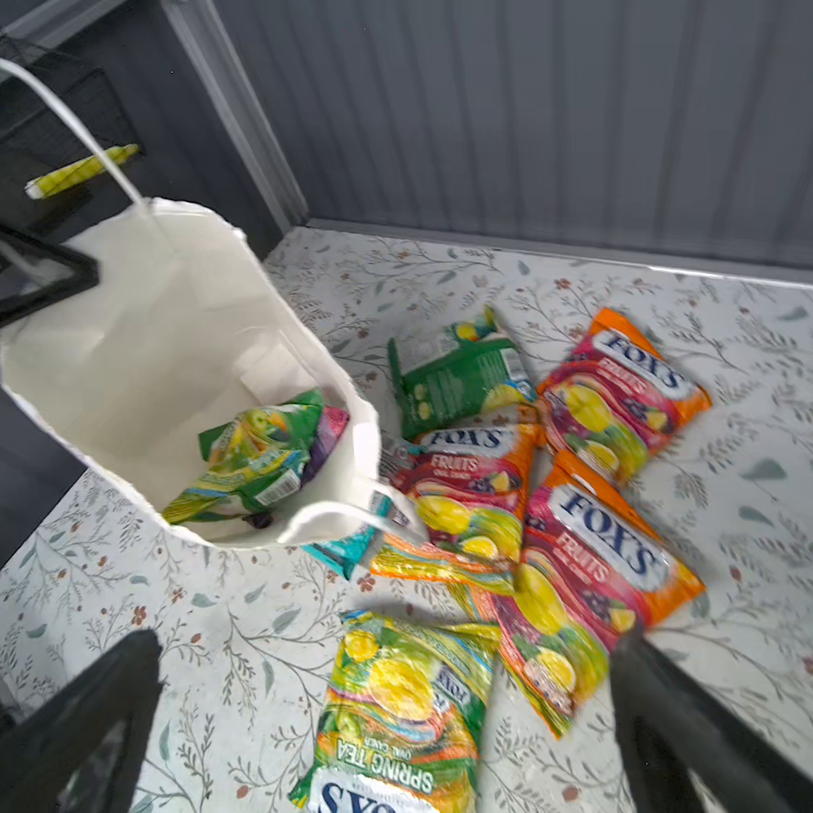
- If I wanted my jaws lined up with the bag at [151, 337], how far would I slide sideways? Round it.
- 7in left.
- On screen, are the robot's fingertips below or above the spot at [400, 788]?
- Above.
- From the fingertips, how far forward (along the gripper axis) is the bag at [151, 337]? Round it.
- ~11in.
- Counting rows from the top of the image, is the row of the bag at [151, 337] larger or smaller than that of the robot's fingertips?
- Smaller.
